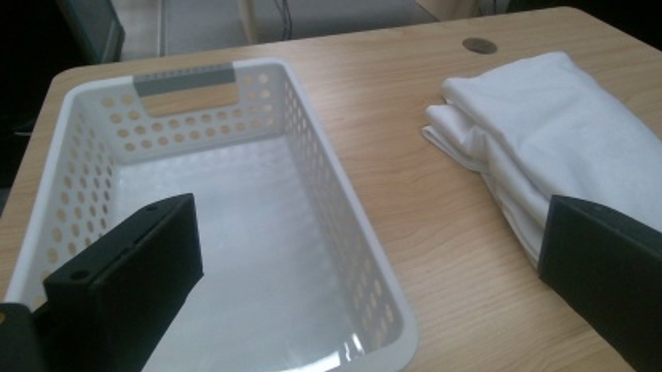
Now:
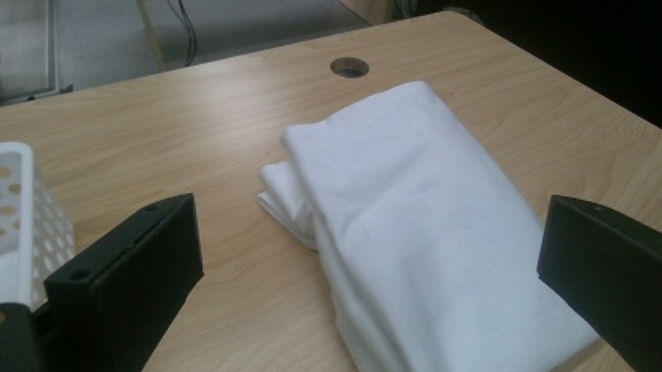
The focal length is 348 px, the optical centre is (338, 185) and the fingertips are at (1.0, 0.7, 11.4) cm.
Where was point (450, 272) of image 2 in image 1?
[607, 185]
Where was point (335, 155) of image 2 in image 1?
[498, 98]
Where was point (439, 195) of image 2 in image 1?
[593, 132]
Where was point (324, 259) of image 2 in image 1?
[498, 167]
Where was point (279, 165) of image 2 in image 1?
[442, 106]
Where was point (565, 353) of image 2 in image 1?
out of view
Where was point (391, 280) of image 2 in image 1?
[564, 179]
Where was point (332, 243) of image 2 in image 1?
[508, 153]
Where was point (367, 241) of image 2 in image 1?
[538, 154]
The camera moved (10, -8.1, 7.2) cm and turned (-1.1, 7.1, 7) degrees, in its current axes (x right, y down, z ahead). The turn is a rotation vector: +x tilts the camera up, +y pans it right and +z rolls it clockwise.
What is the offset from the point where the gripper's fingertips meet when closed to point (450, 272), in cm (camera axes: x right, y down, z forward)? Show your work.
In image 1: (607, 185)
Lens distortion: small
Corrected for the turn = (607, 185) rotated by (1.1, -7.1, -7) degrees = (542, 151)
Parallax in y = 151 - 272 = -121 px
Pixels from centre = 151 - 185 = -34 px
Depth = (focal length * move down - pixels from centre * move ahead) / parallax = (348 * (-8.1) - (-34) * 7.2) / (-121) = (-2818.8 - (-244.8)) / (-121) = -2574 / (-121) = 21.3 cm
Right of the camera = (x - centre x) * depth / focal length = (450 - 338) * 21.3 / 348 = 6.9 cm
Down from the camera = (y - centre y) * depth / focal length = (272 - 185) * 21.3 / 348 = 5.3 cm
Offset = (right, down, depth) - fingertips = (6.9, 5.3, 21.3) - (1.0, 0.7, 11.4) = (5.9, 4.6, 9.9) cm
Between the fingers? no
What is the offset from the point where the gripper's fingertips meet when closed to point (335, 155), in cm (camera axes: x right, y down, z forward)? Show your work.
In image 1: (498, 98)
Lens distortion: small
Corrected for the turn = (498, 98) rotated by (1.1, -7.1, -7) degrees = (438, 79)
Parallax in x = 438 - 335 = 103 px
Pixels from centre = 438 - 338 = 100 px
Depth = (focal length * move right - pixels from centre * move ahead) / parallax = (348 * 10 - 100 * 7.2) / 103 = (3480 - 720) / 103 = 2760 / 103 = 26.8 cm
Right of the camera = (x - centre x) * depth / focal length = (335 - 338) * 26.8 / 348 = -0.2 cm
Down from the camera = (y - centre y) * depth / focal length = (155 - 185) * 26.8 / 348 = -2.3 cm
Offset = (right, down, depth) - fingertips = (-0.2, -2.3, 26.8) - (1.0, 0.7, 11.4) = (-1.2, -3.0, 15.4) cm
Between the fingers? no
